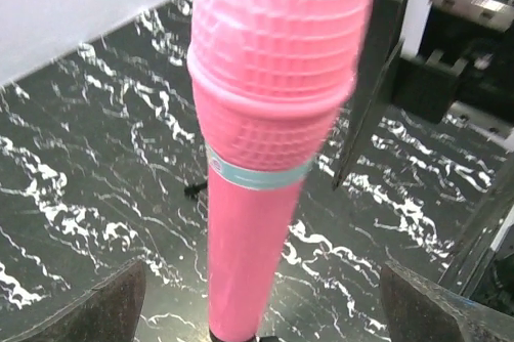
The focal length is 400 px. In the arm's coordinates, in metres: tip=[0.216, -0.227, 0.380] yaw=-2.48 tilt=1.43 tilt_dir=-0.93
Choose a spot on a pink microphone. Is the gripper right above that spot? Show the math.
Pink microphone: pixel (277, 36)
Where the gripper would land: (243, 325)
Offset right in the picture ≈ -0.008 m, after correcting for the viewing angle (in raw pixels, the point is right of the landing spot)
Offset up in the picture ≈ 0.014 m
Picture right, in the arm's axes = (cos(yaw), sin(yaw)) = (cos(-2.48), sin(-2.48)) = (-0.789, -0.614)
Picture up, in the arm's axes = (-sin(yaw), cos(yaw)) = (0.614, -0.789)
Move = offset right × picture right + offset up × picture up = -0.008 × (-0.789, -0.614) + 0.014 × (0.614, -0.789) = (0.015, -0.006) m
Goal = tip + move = (0.216, -0.227) + (0.015, -0.006) = (0.231, -0.233) m
Distance to move = √(0.015² + (-0.006)²) = 0.016 m
Lined up (within 0.02 m)? 0.016 < 0.02, so yes
